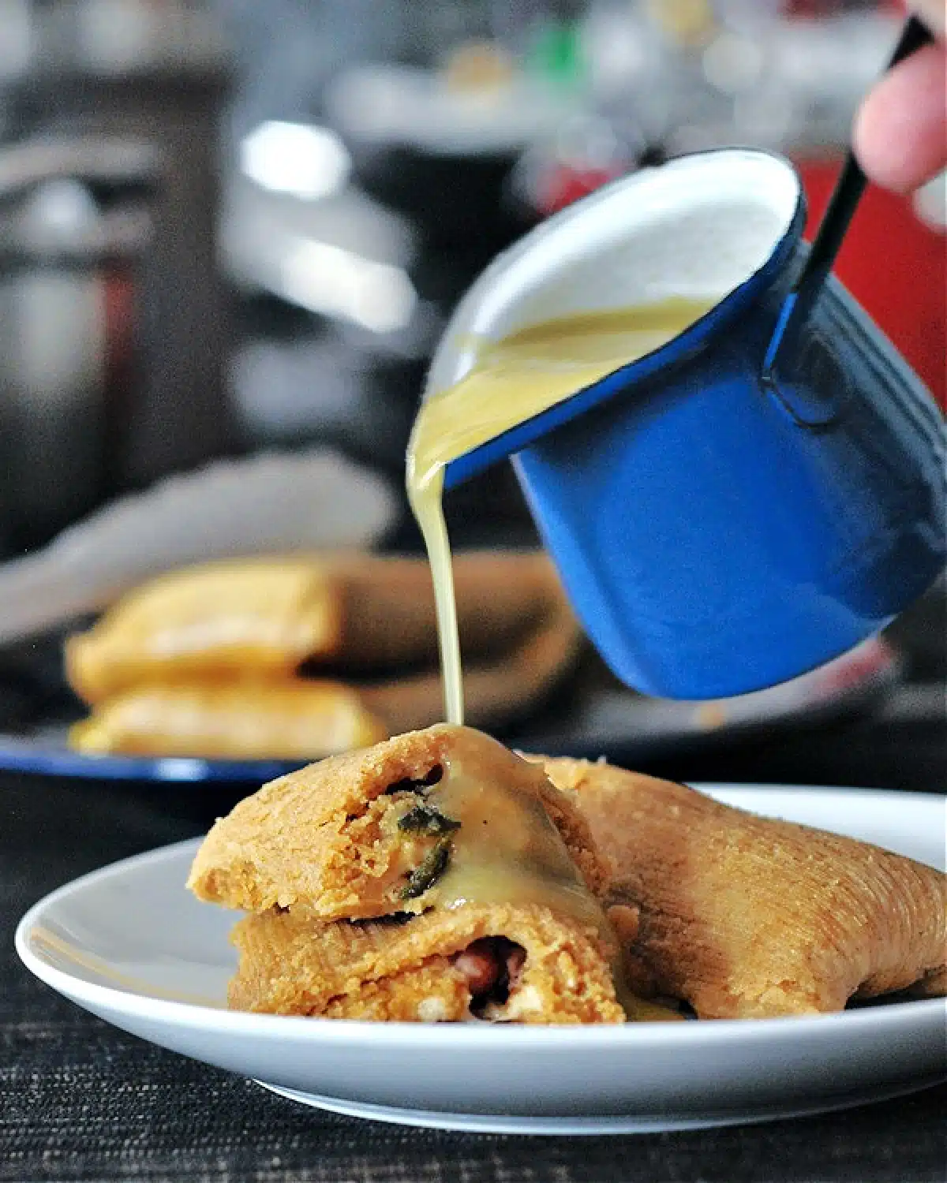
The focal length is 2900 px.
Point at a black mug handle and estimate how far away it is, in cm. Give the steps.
Location: (830, 229)
Edge pixels: (766, 378), (918, 20)
Apparent size = sqrt((918 - 766)^2 + (378 - 20)^2) = 389 px
Real size: about 7.0 cm
Depth = focal length * real size / apparent size = 2900 * 7.0 / 389 = 52.2 cm
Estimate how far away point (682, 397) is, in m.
0.515
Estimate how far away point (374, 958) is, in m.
0.475
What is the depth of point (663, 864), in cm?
50.1
